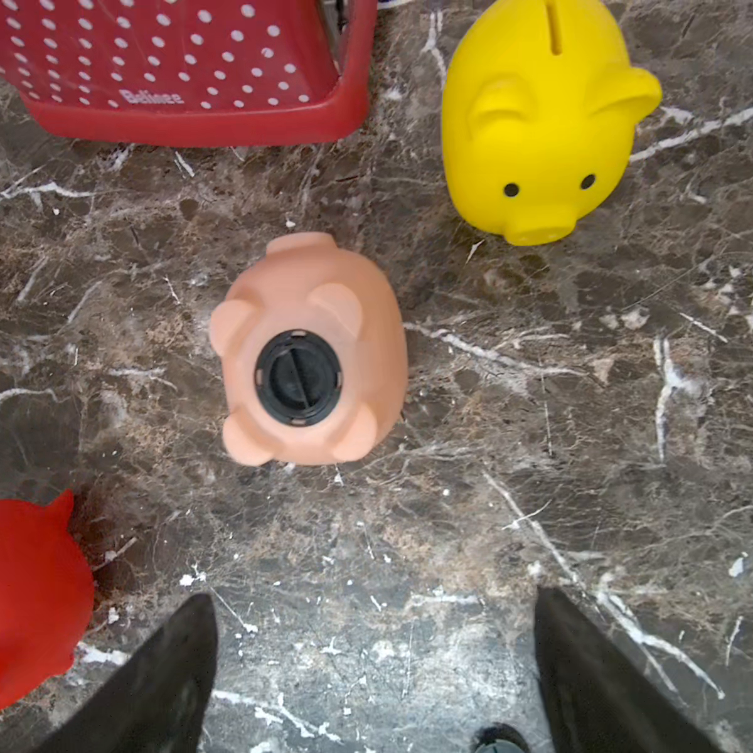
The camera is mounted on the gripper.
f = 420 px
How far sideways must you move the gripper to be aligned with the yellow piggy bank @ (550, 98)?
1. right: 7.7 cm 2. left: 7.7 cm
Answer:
1
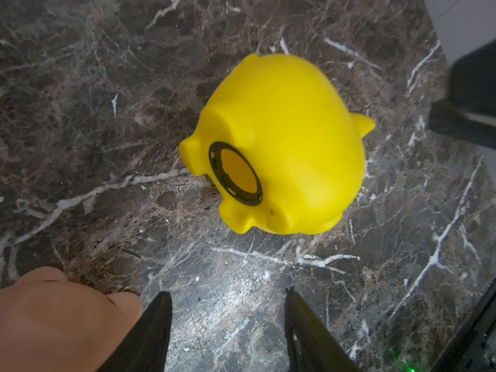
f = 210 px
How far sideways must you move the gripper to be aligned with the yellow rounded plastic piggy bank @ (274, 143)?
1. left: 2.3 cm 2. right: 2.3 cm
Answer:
2
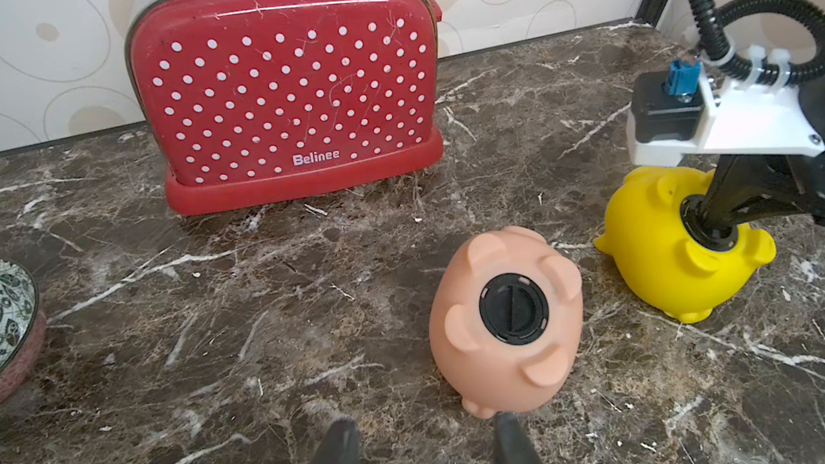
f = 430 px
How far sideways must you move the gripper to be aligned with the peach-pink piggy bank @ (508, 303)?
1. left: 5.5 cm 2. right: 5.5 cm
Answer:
2
